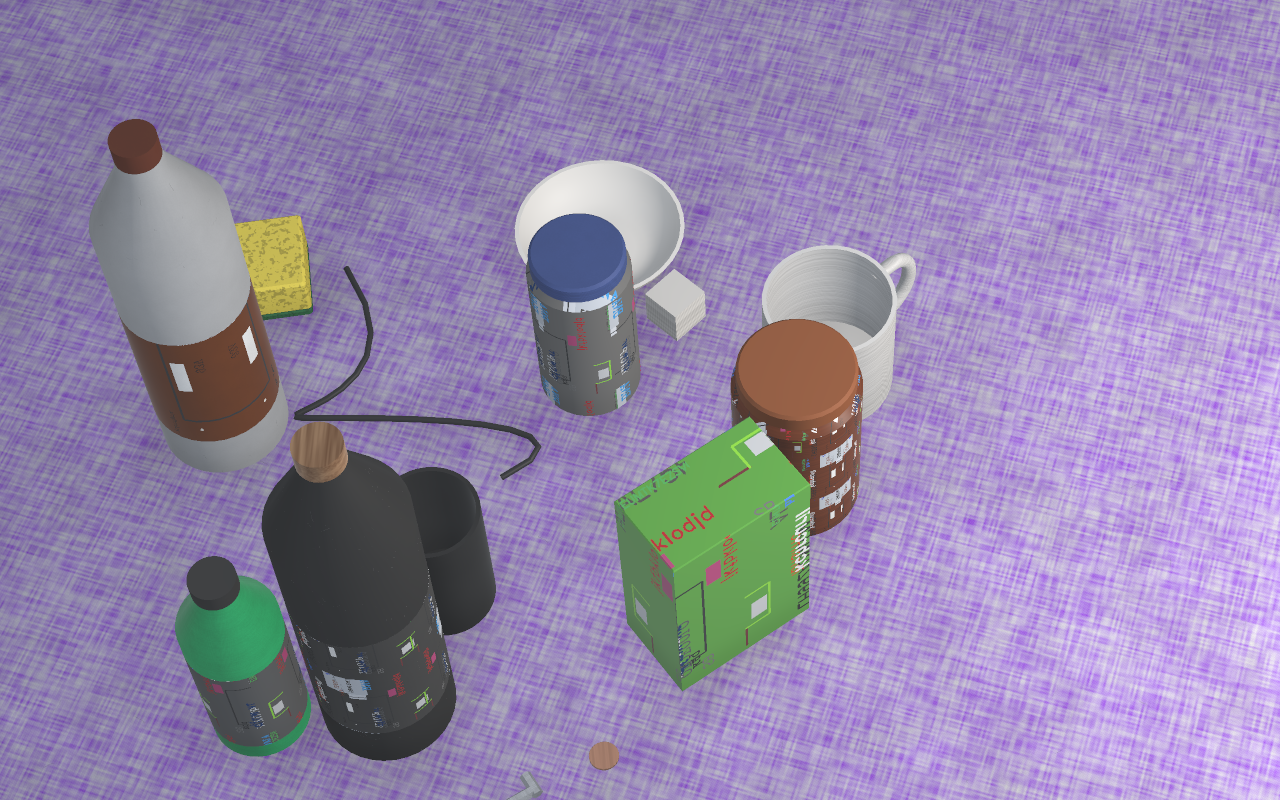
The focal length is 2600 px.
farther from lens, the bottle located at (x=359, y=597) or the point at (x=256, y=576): the point at (x=256, y=576)
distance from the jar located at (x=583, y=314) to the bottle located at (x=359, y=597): 0.3 m
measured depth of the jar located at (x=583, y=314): 1.7 m
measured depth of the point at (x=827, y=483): 1.7 m
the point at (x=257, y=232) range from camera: 1.9 m
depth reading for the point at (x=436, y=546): 1.7 m
